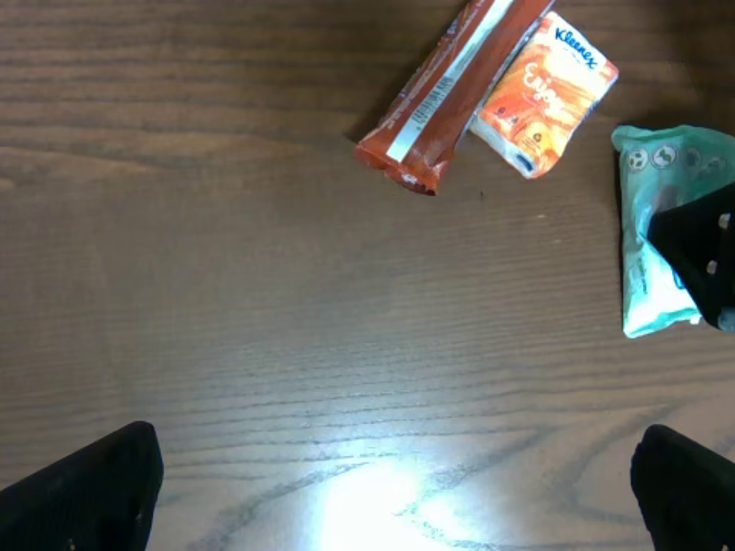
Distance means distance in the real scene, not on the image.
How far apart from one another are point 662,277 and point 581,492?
13.9 centimetres

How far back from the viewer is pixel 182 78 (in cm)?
27.8

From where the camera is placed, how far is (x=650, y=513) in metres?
0.087

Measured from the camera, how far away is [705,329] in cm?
29.9

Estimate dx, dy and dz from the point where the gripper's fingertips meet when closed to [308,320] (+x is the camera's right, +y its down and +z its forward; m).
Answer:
(-0.037, -0.008, 0.189)

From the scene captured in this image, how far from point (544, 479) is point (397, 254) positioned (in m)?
0.163

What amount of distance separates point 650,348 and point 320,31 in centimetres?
27.2

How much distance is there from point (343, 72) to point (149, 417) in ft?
0.724

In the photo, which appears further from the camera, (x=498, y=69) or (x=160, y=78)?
(x=160, y=78)

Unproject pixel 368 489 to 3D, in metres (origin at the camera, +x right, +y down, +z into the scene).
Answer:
(0.001, 0.124, 0.288)

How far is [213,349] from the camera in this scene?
0.281m

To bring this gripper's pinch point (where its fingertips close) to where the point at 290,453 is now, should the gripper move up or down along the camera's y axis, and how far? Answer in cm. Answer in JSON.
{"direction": "down", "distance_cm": 6.8}

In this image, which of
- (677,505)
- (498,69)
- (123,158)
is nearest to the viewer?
(677,505)

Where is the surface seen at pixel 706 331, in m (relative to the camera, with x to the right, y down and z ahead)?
(0.213, 0.035, 0.299)

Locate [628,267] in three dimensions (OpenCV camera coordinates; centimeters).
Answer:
(15.4, -0.5, 28.5)

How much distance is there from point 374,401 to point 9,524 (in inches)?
9.15

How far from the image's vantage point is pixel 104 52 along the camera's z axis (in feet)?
0.902

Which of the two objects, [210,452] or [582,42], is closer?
[582,42]

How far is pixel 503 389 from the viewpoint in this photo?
292mm

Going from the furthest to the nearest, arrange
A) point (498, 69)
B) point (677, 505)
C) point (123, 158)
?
point (123, 158), point (498, 69), point (677, 505)

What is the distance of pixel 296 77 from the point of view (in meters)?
0.281

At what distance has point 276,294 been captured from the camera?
0.928ft

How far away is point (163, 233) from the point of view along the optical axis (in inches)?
10.96

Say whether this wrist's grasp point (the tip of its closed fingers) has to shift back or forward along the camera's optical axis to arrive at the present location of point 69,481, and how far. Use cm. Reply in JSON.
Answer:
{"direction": "back", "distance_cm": 2.0}

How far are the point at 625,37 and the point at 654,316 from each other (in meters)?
0.170

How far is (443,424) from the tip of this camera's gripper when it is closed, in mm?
206
